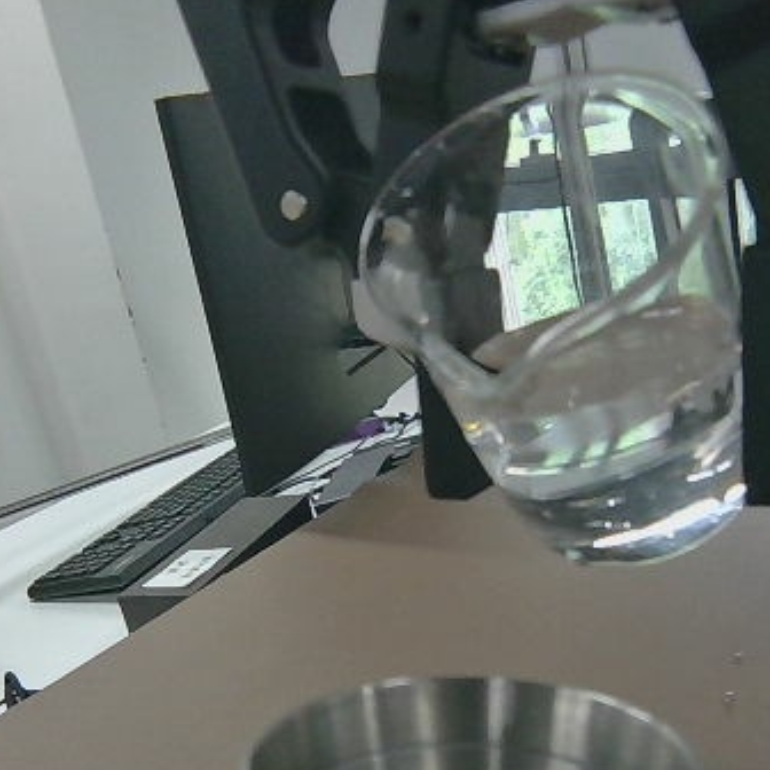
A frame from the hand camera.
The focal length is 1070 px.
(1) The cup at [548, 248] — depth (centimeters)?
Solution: Relative to the camera, the cup at [548, 248] sits at a depth of 14.0 cm.
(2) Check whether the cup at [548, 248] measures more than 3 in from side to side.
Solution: No
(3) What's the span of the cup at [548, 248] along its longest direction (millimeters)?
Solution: From one end to the other, the cup at [548, 248] is roughly 67 mm.
